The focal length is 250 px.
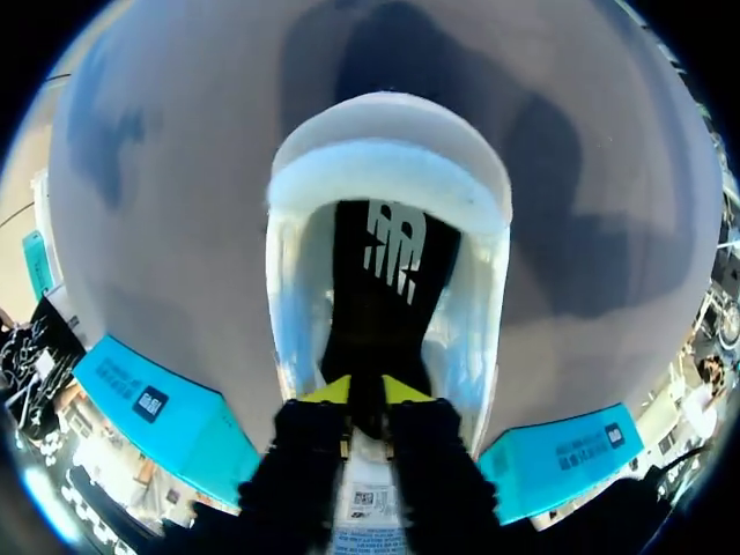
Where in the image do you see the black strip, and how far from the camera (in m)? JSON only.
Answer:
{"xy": [387, 290], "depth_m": 0.122}

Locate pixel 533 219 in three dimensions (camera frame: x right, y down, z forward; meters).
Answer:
(0.116, -0.045, 0.139)

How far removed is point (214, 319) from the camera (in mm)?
206

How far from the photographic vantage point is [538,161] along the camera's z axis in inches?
4.71

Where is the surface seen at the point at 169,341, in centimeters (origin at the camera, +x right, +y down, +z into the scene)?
(-26.4, 7.7, 23.9)

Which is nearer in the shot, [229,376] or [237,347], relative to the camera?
[237,347]

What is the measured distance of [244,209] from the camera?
15.5 cm

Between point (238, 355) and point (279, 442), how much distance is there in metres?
0.199

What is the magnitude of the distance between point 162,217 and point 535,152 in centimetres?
30.6

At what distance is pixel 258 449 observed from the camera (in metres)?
0.359

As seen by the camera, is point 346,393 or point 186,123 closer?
point 346,393

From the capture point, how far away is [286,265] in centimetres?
8.0

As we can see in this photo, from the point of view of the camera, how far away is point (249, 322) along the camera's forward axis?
0.662 ft

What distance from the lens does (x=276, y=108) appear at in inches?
4.74

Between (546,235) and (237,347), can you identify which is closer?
(546,235)

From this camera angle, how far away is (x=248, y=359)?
22.7 cm

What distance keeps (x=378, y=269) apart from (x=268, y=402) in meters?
0.249

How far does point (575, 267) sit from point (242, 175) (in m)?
0.268
